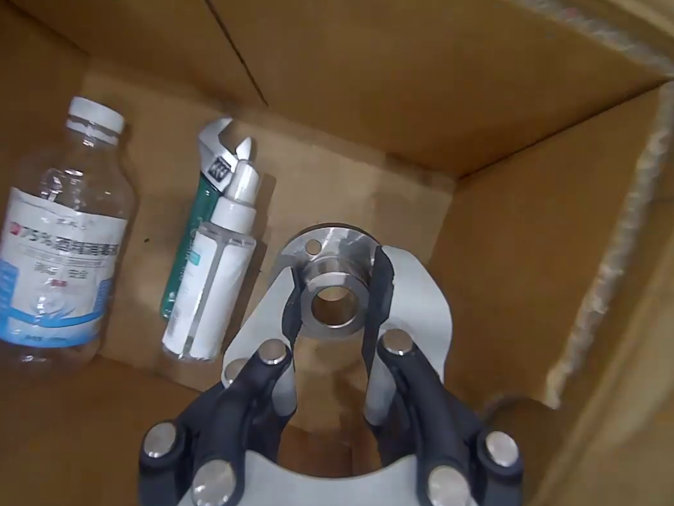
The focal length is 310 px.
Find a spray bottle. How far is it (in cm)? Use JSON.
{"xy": [214, 269], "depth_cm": 19.5}
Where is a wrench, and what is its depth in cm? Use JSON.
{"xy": [217, 140], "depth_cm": 21.0}
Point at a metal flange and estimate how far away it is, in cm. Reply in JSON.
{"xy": [325, 246], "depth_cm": 13.5}
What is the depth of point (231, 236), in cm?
19.7
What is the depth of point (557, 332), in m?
0.084
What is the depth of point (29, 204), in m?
0.168
